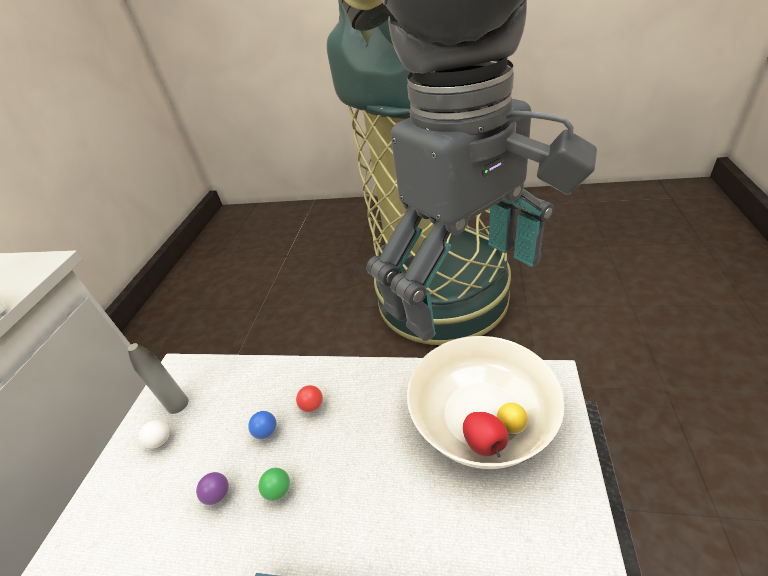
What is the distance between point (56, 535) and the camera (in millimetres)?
479

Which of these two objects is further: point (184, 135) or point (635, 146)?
point (184, 135)

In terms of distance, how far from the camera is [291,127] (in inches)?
97.06

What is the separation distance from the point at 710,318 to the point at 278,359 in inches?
66.78

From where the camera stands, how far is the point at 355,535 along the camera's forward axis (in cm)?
43.5

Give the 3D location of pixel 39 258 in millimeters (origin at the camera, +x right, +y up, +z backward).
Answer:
(-710, 61, -888)

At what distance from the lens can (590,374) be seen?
150.7 cm

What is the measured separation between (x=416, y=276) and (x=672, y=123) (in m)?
2.507

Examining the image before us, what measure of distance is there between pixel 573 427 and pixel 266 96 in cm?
239.5

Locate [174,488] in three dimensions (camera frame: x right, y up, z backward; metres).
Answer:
(-0.244, -0.233, -0.501)

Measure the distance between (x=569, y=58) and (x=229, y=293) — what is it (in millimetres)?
2000

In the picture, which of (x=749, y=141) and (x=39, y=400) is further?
(x=749, y=141)

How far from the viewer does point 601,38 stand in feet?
6.489

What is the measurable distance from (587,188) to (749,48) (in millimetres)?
863

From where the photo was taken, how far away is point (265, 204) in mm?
2809

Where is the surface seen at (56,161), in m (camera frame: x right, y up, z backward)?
(-1.354, 0.523, -1.780)

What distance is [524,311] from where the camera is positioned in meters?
1.776

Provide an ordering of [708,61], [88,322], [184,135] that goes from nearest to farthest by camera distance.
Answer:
[88,322]
[708,61]
[184,135]

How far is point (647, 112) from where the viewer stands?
2.159 meters

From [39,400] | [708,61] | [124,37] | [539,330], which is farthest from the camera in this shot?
[124,37]

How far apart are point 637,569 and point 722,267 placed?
1.792 m

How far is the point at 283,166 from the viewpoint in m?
2.639

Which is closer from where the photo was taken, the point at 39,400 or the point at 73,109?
the point at 39,400
